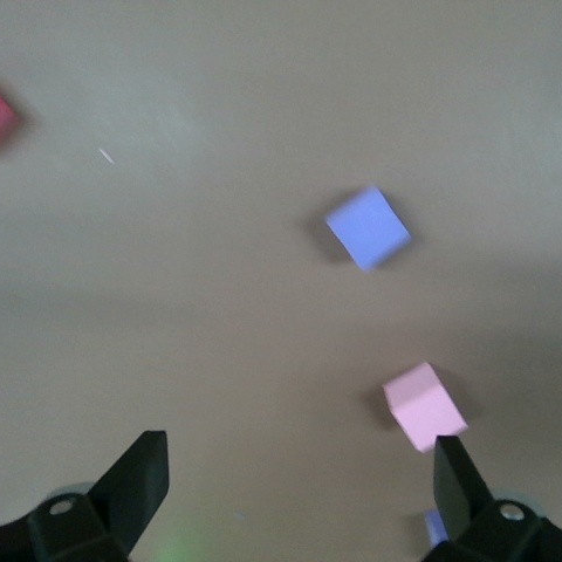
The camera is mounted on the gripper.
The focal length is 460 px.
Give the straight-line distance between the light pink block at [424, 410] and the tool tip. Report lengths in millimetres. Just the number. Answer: 353
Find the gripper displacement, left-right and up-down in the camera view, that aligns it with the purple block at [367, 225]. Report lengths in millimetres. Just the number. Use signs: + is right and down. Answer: (46, -97)
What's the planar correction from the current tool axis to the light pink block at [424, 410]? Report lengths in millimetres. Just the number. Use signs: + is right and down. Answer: (112, 101)
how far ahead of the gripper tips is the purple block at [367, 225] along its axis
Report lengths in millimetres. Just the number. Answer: 295
